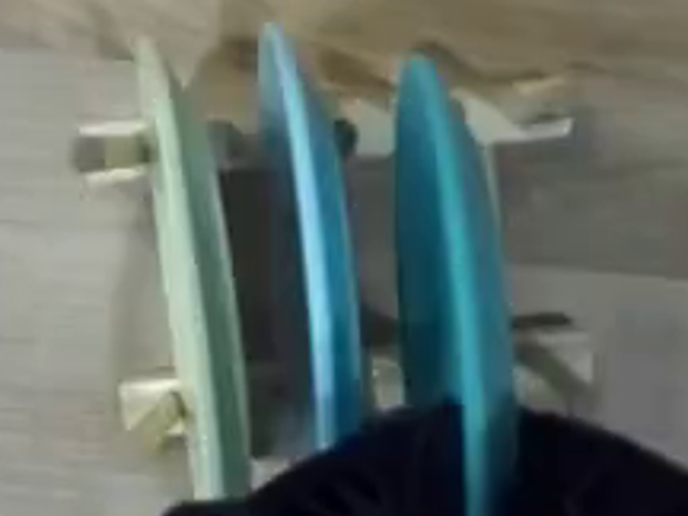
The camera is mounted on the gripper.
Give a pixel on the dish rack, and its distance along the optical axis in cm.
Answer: <511, 113>, 30.6 cm
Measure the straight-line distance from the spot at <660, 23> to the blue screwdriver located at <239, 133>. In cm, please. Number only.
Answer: not in the image
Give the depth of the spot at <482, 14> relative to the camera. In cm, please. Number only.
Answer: 31.8
